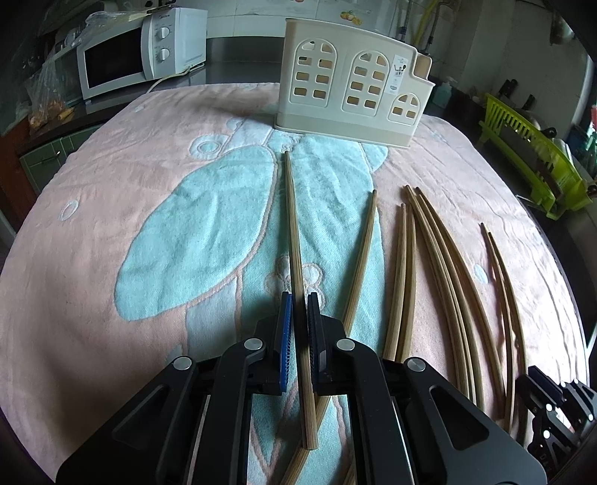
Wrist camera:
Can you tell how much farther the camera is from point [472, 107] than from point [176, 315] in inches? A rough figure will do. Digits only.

21

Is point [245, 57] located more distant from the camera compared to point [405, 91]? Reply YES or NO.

YES

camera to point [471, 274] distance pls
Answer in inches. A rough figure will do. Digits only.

6

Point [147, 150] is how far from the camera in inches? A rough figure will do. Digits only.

8

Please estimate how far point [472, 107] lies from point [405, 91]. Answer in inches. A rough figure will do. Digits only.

33

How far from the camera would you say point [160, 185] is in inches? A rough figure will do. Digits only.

7

